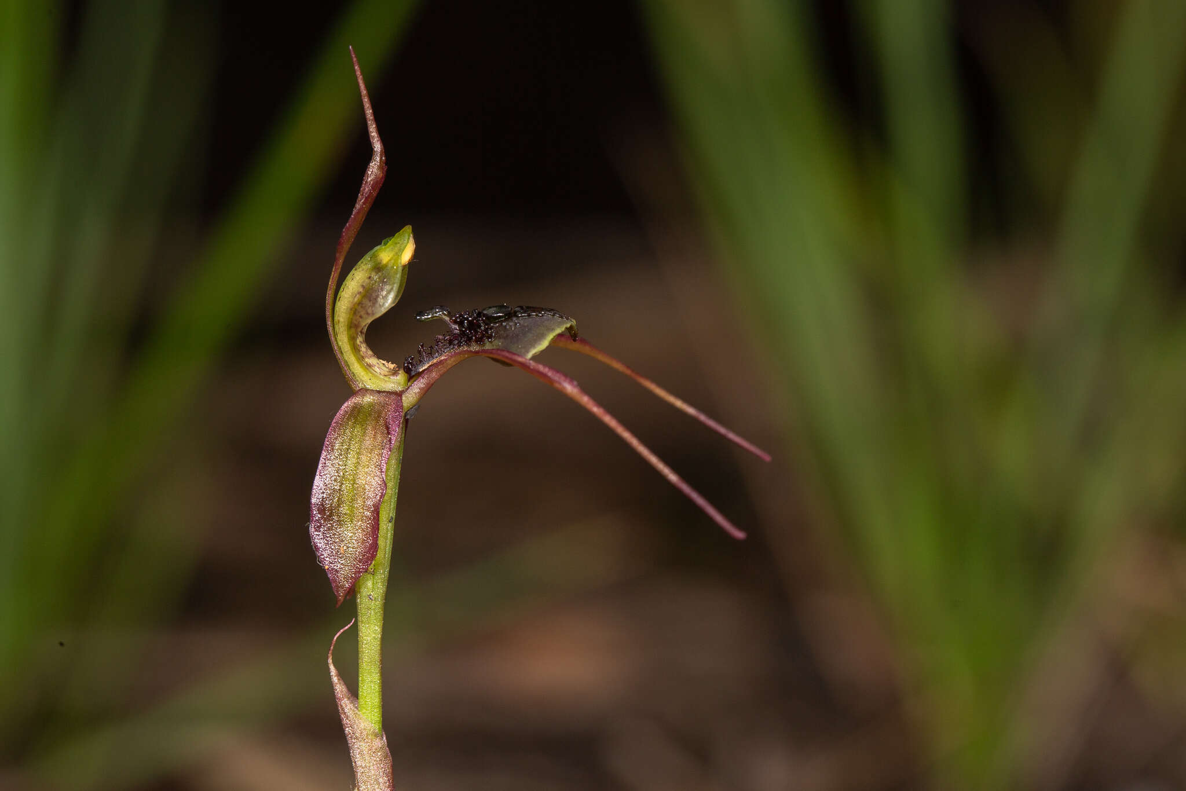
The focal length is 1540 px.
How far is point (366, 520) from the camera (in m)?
0.058
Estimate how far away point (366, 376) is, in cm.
6.0
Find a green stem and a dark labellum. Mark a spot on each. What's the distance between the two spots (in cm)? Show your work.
Green stem: at (376, 598), depth ≈ 5.9 cm
Dark labellum: at (490, 332), depth ≈ 6.1 cm
Offset across the image ≈ 1.1 cm
Depth offset = 6.1 − 5.9 = 0.2 cm
Straight-line distance = √(offset across the image² + depth offset²) = √(1.1² + 0.2²) = 1.1 cm
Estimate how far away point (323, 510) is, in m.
0.058
